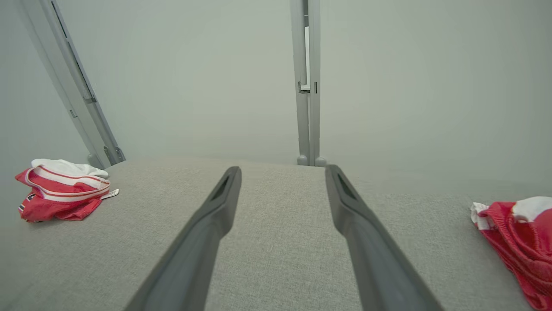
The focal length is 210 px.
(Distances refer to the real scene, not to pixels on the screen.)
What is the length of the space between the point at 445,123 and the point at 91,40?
1314 millimetres

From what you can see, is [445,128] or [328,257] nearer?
[328,257]

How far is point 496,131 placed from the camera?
55.0 centimetres

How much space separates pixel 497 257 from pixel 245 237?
0.31 meters

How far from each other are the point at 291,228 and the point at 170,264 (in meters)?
0.26

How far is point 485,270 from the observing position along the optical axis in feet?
0.74

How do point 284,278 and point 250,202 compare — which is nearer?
point 284,278

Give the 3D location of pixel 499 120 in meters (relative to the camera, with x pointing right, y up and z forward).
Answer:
(0.579, 0.090, 0.537)

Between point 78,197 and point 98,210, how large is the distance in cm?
4.7

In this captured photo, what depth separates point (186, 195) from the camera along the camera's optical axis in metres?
0.40

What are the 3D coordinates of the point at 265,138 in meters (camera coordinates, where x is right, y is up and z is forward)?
(-0.042, 0.062, 0.800)

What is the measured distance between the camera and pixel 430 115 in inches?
23.01

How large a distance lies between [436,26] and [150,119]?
105.3 cm

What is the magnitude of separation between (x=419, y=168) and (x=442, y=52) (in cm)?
32.8

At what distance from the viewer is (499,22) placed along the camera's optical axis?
455 millimetres

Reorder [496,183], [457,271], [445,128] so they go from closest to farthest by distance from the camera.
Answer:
[457,271] < [496,183] < [445,128]

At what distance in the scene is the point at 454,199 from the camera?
33.4cm

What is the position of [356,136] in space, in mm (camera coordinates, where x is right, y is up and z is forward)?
(254, 58, 677)

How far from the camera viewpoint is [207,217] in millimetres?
79

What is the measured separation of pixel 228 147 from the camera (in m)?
0.88

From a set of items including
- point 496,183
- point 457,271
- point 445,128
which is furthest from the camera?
point 445,128

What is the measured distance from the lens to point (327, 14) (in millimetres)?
559

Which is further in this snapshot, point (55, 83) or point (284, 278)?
point (55, 83)
